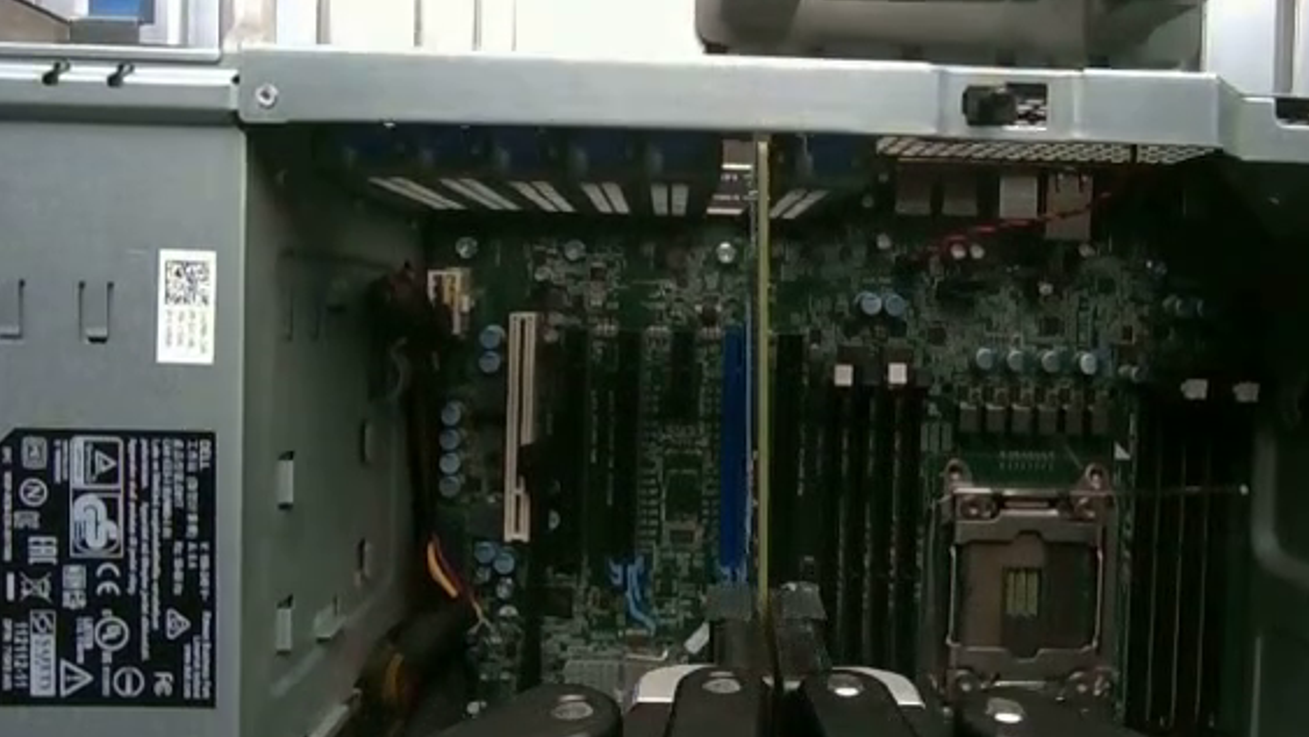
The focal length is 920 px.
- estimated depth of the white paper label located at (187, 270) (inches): 8
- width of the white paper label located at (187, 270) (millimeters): 13
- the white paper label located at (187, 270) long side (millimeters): 26
